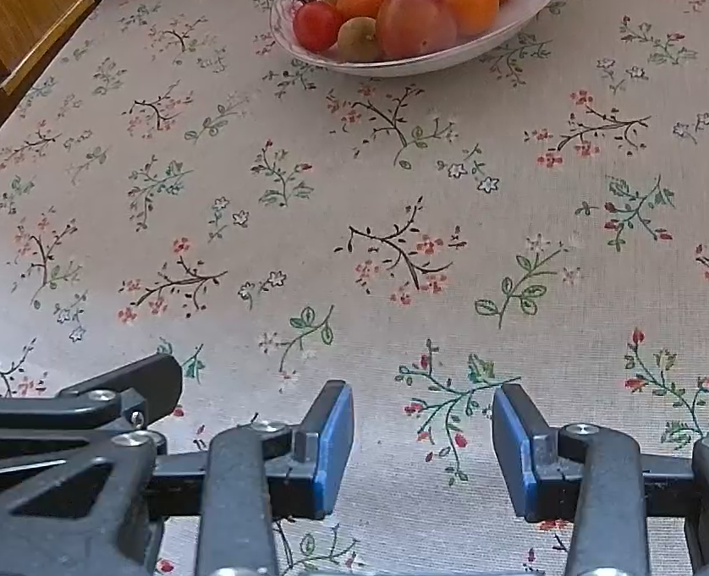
Prompt: Out of the point at (566, 137) and the point at (222, 487), which one is the farther away? Return JSON.
Response: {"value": "point at (566, 137)"}

Prompt: Estimate the camera's range to the point at (515, 89). Use mm. Return JSON.
Response: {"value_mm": 306}

Prompt: Taking the point at (175, 311) as the reference, how far behind it is the point at (279, 18) in depth? Use mm. Return JSON.
Response: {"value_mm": 63}

